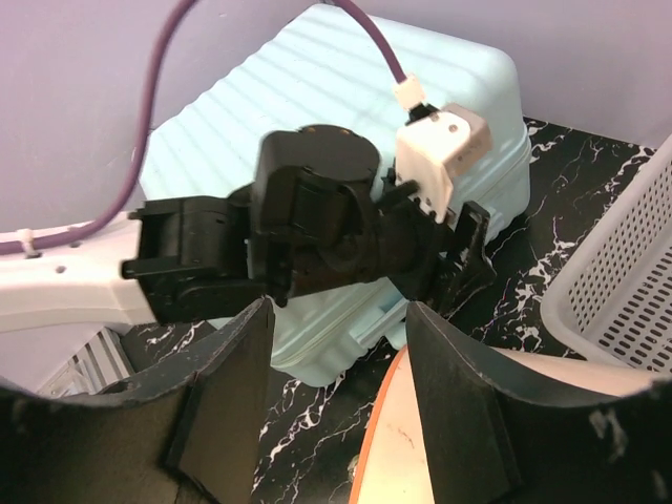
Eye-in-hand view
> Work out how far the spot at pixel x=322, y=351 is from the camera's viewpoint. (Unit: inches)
18.0 in
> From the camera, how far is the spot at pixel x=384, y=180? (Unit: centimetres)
33.2 cm
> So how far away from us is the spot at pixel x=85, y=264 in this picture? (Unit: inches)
9.5 in
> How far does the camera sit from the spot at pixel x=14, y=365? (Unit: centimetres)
70.8 cm
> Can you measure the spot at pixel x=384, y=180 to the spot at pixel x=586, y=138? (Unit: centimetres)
43.8 cm
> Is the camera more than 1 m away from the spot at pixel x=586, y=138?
No
